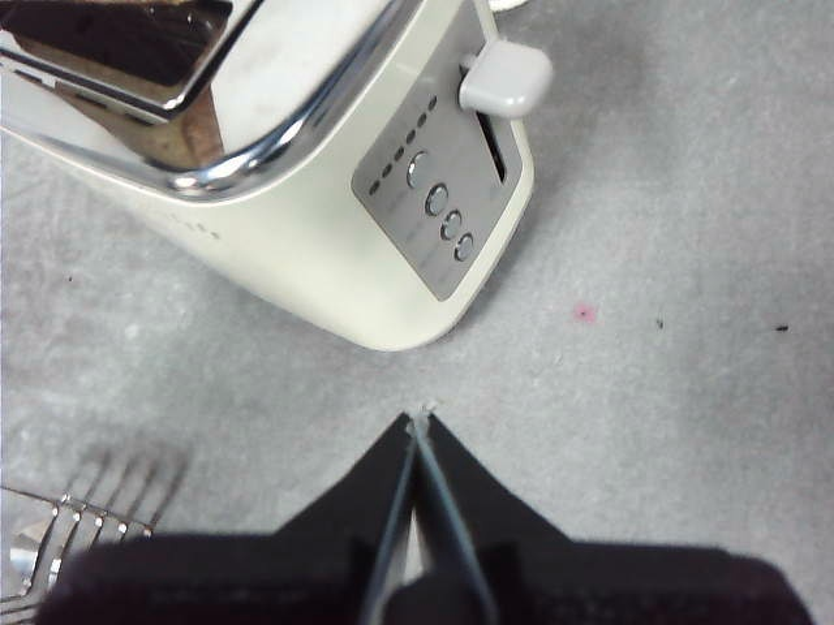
What would it take, sideways and vertically, for the arm to point at the toaster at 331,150? 3 centimeters to the left and 5 centimeters up should do it.
What would it take, sideways and vertically, for the arm to point at the button at 438,195? 0 centimeters to the right and 3 centimeters up should do it.
How far in front of the tool tip does the button at 438,195 sit along the approach axis, ignoring sideways offset? The button at 438,195: 12 centimeters.
How far must I push the gripper forward so the fingertips line up with the toaster? About 7 centimeters along the axis.
